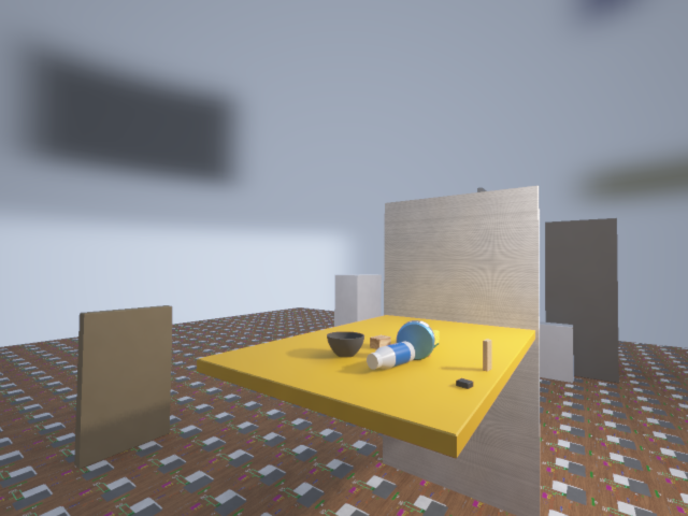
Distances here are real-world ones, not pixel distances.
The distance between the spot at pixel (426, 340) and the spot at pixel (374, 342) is 0.156m.
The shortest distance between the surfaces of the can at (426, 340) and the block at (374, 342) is 0.065m.
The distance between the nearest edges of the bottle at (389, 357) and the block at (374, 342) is 0.094m.
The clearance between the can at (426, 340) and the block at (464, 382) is 0.136m.
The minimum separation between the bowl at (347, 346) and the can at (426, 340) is 0.072m.
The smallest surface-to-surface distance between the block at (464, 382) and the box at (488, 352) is 0.105m.
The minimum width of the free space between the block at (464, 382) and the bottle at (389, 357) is 0.124m.
